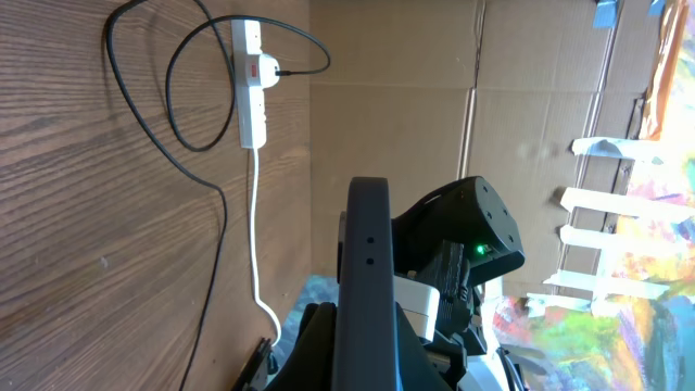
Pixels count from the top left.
> Does the camera see the spot at (677, 339) at a greater distance than the spot at (15, 154)? True or false?
true
> In this picture, how far from the camera is the spot at (422, 199)? Use a full sentence.
Looking through the camera, the spot at (422, 199) is about 26 centimeters away.
> The spot at (538, 357) and the spot at (677, 339): distance? Use a full sentence.
A string stretched from the spot at (538, 357) to the spot at (677, 339) would measure 38 centimeters.
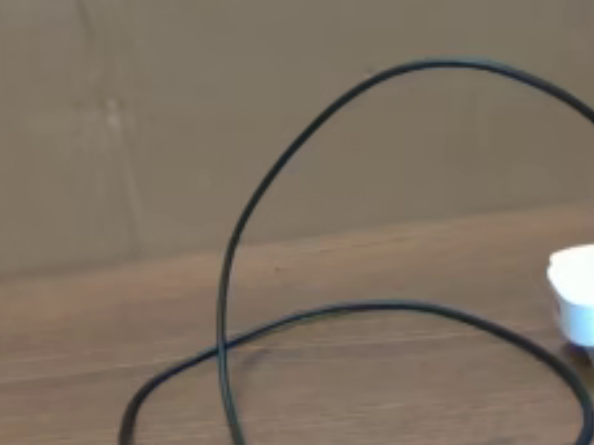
> Does the camera see the spot at (24, 180) at a greater distance than the spot at (548, 323)? True or false?
true
> In this picture, how far from the camera is the spot at (110, 131)? Use a full sentence.
Looking through the camera, the spot at (110, 131) is about 63 centimeters away.
> The spot at (69, 297) and the spot at (548, 323): distance? Use a full sentence.
A string stretched from the spot at (69, 297) to the spot at (548, 323) would measure 34 centimeters.
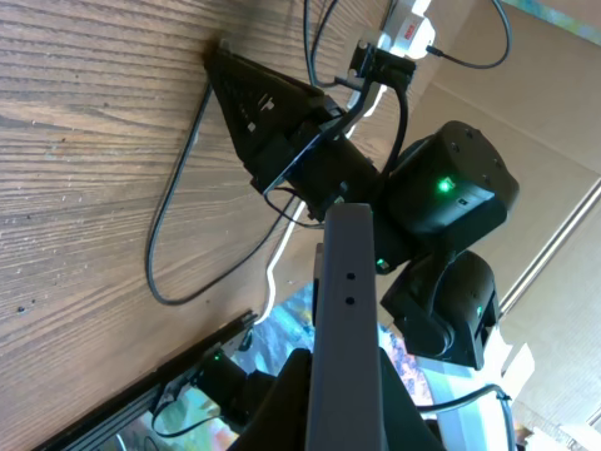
> Does the camera see the spot at (521, 107) at a greater distance than the spot at (357, 194)? True or false?
true
> In this picture, how far from the camera is the spot at (54, 120)? Use a full sentence.
Looking through the camera, the spot at (54, 120) is about 24 centimeters away.
> The spot at (483, 219) and the spot at (220, 216): distance? Use a full sentence.
A string stretched from the spot at (483, 219) to the spot at (220, 216) would measure 30 centimeters.
